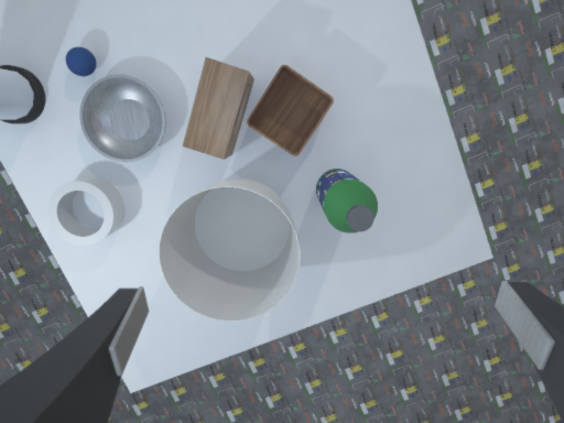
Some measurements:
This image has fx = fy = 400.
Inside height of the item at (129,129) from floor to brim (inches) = 1.1 in
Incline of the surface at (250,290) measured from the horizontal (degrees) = 86°
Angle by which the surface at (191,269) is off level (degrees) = 86°
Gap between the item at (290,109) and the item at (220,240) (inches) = 2.4 in
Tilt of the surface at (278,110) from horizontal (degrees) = 0°
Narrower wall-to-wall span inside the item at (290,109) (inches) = 3.4 in
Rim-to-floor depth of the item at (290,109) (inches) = 2.2 in
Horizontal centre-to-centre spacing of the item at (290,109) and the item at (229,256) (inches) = 8.1 in
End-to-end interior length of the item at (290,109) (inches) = 3.8 in
